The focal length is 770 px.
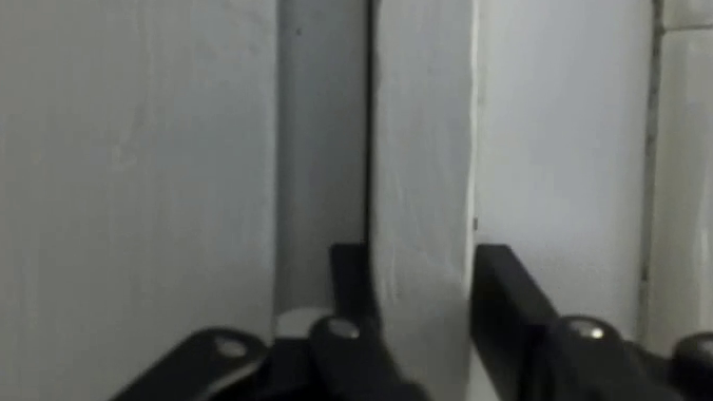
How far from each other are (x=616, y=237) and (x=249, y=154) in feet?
0.278

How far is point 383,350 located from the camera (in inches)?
4.73

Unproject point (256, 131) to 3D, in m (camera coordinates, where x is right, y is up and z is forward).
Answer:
(-0.021, 0.014, 0.160)

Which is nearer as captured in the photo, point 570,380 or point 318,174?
point 570,380

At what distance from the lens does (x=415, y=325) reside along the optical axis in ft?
0.519

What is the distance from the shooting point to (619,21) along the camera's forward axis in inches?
6.96

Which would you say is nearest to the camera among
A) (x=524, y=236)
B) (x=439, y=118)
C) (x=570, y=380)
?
(x=570, y=380)

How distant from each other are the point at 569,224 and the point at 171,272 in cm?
8.9

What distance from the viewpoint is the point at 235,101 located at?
0.524 ft

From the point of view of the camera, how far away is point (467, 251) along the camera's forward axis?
0.517 feet

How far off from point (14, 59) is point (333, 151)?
0.071m

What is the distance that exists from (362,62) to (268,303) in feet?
0.183

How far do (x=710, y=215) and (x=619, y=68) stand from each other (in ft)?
0.123

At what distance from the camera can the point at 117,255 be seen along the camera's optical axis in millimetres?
162

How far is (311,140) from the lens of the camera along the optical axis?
0.562ft

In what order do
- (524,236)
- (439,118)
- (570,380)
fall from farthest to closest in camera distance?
(524,236)
(439,118)
(570,380)

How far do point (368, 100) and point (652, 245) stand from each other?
7.2 centimetres

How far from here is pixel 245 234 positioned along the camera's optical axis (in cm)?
16.2

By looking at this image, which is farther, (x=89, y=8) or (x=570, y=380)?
(x=89, y=8)

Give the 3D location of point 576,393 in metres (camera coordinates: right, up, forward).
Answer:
(0.031, -0.027, 0.114)

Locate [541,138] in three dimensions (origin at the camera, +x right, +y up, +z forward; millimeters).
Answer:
(41, 14, 179)

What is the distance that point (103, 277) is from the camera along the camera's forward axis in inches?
6.39
